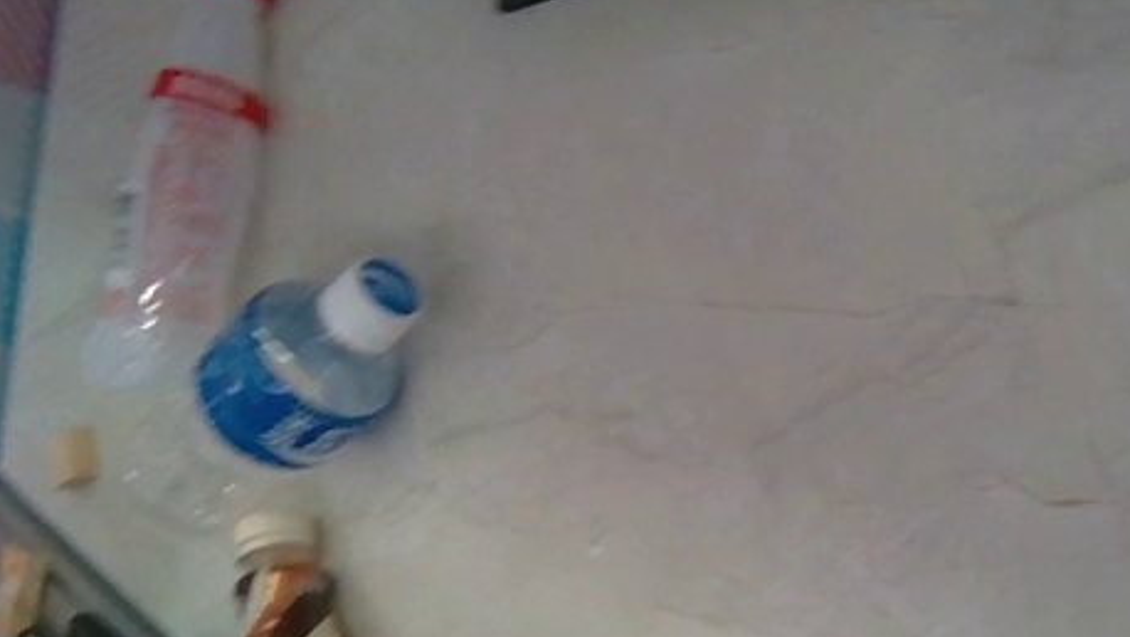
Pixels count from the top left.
The span of the ridged white cap located at x=371, y=307 from edge to edge is 35 millimeters.
